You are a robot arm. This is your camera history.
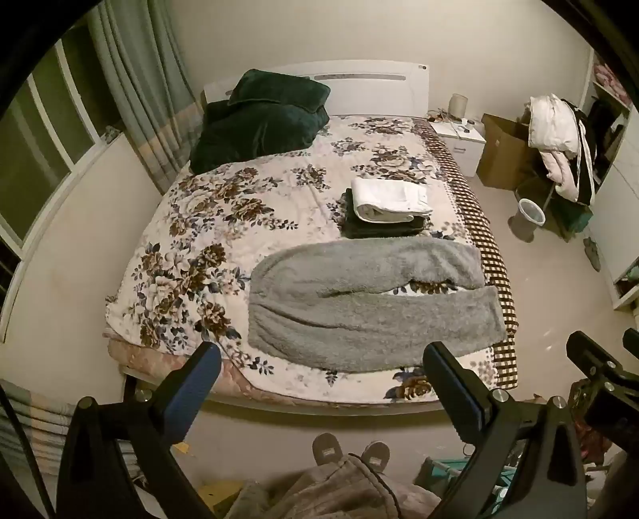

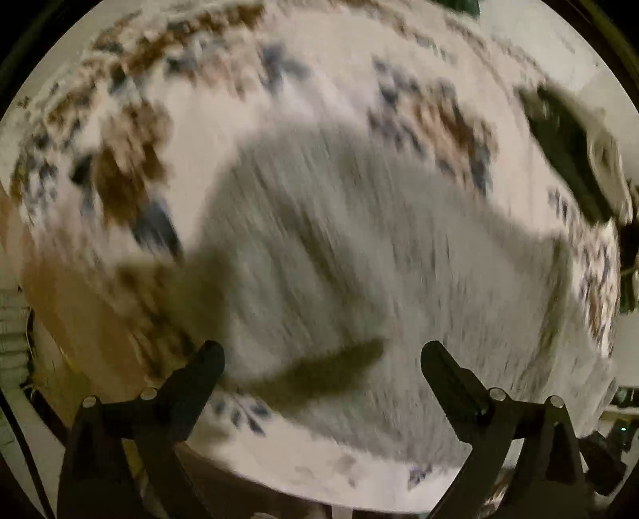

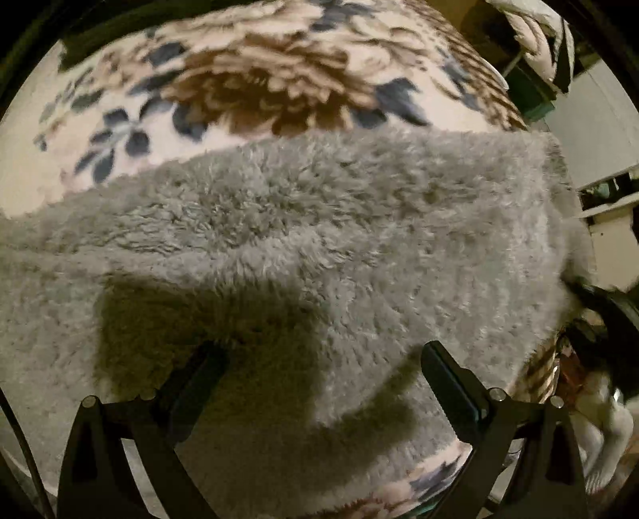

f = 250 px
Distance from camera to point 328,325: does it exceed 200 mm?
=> No
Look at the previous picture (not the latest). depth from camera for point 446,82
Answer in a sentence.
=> Looking through the camera, point 446,82 is about 207 mm away.
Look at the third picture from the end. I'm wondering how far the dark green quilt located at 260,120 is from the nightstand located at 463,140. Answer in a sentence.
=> distance from the nightstand located at 463,140 to the dark green quilt located at 260,120 is roughly 1455 mm
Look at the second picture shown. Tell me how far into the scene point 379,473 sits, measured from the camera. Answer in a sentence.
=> Point 379,473 sits 184 mm from the camera.
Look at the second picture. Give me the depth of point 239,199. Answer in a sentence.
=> The distance between the lens and point 239,199 is 156 mm.
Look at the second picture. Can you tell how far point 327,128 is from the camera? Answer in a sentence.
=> From the look of it, point 327,128 is 166 mm from the camera.
